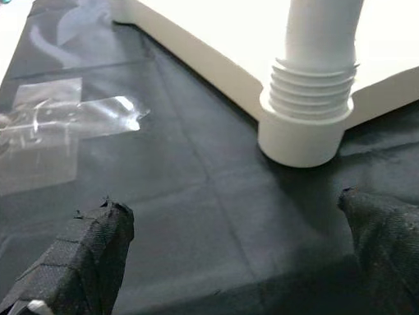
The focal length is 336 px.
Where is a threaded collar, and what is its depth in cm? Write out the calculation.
Pixel: (313, 84)
Endpoints: (266, 87), (349, 94)
Size in the image = √((349 − 266)² + (94 − 87)²) = 83 px
Real size ≈ 4.7 cm
Distance = focal length × real size ÷ size in the image = 336 × 4.7 ÷ 83 = 19.0 cm
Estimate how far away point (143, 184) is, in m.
0.200
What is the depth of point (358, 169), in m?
0.201
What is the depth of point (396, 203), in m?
0.083
